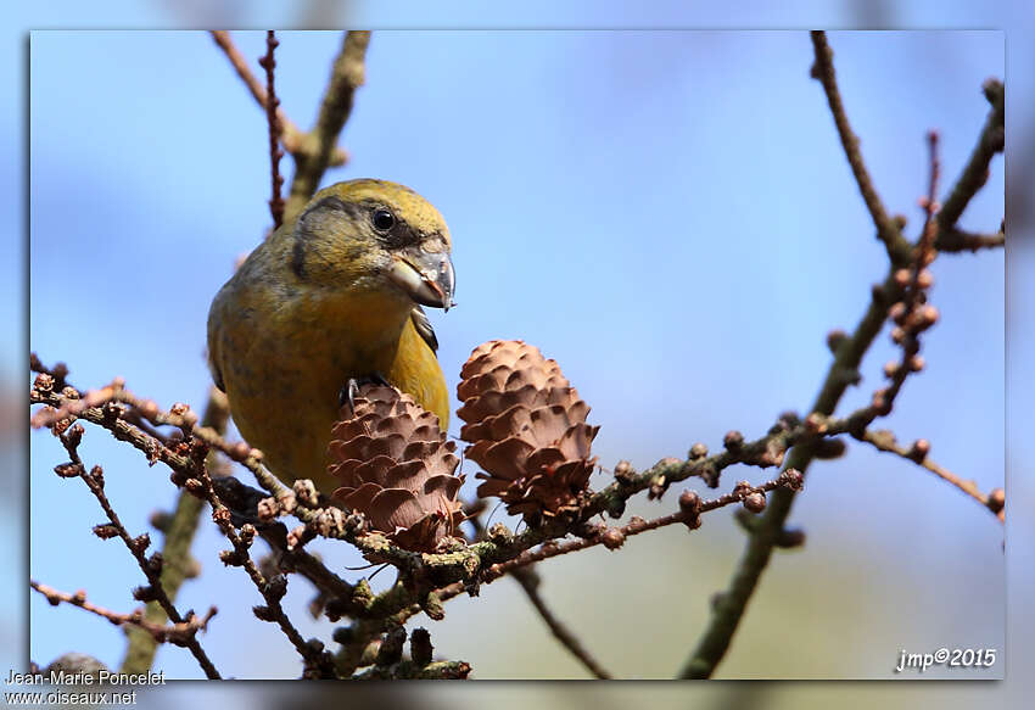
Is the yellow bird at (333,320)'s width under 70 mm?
yep
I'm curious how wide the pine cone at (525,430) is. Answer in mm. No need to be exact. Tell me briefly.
It measures about 21 mm.
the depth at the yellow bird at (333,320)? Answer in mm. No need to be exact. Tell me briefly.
Approximately 354 mm.
